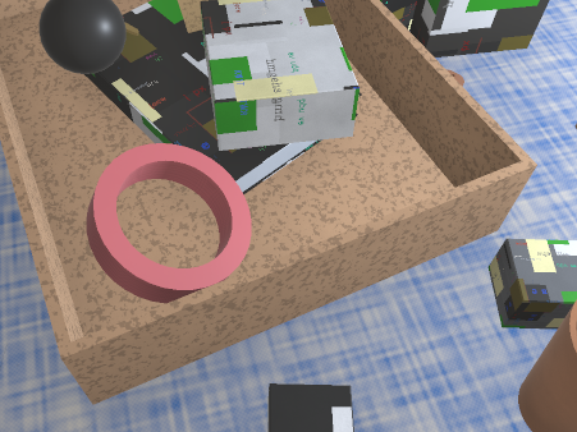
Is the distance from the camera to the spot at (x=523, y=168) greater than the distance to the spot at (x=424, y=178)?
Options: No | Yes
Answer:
No
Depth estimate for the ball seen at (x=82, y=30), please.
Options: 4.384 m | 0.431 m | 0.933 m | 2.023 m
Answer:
0.431 m
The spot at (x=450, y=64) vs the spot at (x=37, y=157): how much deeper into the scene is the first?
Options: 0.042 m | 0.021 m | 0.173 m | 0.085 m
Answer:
0.085 m
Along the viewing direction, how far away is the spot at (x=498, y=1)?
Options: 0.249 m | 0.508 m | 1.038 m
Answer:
0.508 m
